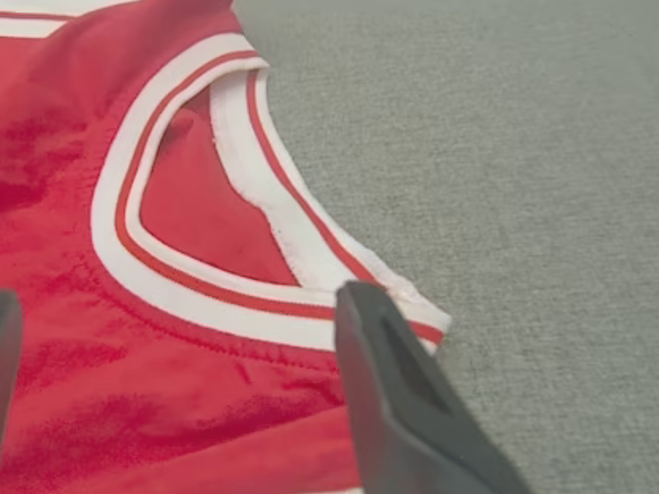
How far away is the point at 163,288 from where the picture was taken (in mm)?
207

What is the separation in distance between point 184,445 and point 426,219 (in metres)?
0.099

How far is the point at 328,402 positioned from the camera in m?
0.183

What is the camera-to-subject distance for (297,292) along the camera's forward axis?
0.677ft

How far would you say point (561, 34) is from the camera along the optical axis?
1.005ft

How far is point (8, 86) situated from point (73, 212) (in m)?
0.051

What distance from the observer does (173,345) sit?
0.193 meters

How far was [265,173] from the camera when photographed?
0.253 metres

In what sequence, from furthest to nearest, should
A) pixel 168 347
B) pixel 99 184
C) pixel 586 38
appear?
pixel 586 38 → pixel 99 184 → pixel 168 347

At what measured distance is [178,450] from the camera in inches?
6.96

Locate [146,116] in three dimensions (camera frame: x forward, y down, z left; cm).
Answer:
(26.5, -4.6, 6.4)

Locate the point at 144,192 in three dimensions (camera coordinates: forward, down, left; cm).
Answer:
(24.3, -1.7, 5.9)

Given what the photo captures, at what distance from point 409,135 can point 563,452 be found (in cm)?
11.9

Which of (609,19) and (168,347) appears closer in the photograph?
(168,347)

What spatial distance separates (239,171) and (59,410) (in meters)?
0.104

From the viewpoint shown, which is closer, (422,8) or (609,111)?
(609,111)

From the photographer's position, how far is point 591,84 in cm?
27.9

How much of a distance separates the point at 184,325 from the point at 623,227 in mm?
120

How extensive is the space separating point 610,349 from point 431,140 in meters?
0.092

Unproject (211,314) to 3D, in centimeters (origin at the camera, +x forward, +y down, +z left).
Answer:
(19.7, 1.7, 3.0)

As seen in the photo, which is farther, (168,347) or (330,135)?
(330,135)

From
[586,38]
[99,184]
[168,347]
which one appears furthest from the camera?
[586,38]

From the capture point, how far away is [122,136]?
0.261 meters
